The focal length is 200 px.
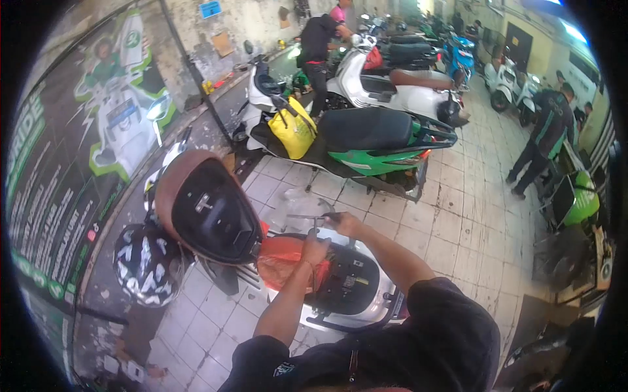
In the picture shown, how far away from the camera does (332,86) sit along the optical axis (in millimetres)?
1959

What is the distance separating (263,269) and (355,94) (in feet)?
6.430

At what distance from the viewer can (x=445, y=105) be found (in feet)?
4.716

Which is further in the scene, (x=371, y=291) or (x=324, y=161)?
(x=324, y=161)

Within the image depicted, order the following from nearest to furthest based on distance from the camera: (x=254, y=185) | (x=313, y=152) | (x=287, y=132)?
(x=287, y=132), (x=313, y=152), (x=254, y=185)

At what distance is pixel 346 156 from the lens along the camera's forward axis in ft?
4.589

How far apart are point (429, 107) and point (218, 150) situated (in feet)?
7.721

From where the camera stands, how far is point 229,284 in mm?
1030

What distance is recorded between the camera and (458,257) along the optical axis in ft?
4.377

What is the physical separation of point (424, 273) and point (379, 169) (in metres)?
0.993

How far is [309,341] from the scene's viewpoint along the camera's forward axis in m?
1.219

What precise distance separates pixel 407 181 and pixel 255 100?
4.842 feet

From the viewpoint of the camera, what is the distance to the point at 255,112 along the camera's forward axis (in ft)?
4.406

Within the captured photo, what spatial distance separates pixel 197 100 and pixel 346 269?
6.854 ft

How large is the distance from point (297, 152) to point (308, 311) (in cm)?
130.1

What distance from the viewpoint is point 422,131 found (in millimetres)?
1063

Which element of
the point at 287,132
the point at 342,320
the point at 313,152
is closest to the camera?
the point at 342,320

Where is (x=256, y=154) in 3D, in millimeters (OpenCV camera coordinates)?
(-730, -496, 2446)

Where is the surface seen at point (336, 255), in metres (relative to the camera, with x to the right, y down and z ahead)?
(0.087, 0.248, 0.781)

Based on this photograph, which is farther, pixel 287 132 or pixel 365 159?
pixel 287 132

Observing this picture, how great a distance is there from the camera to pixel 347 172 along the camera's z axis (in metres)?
1.474

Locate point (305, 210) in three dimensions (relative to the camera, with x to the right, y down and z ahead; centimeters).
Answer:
(-7.8, 14.4, 171.5)
